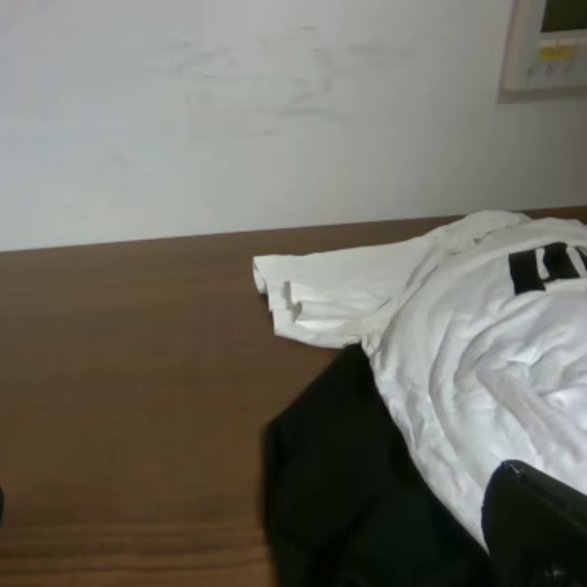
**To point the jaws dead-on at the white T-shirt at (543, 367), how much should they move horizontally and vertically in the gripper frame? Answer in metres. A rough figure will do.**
It's 0.19 m right and 0.11 m down in the gripper's frame.

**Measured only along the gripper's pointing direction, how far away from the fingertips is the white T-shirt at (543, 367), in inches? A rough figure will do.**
About 8 in.

